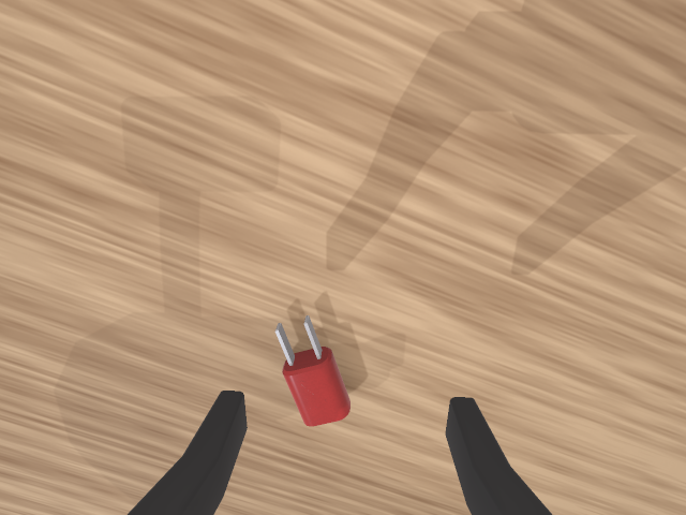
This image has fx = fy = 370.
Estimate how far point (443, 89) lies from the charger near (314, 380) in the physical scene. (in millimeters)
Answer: 123
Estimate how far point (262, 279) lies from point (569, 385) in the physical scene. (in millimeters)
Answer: 150
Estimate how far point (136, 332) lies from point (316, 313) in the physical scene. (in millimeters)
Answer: 83
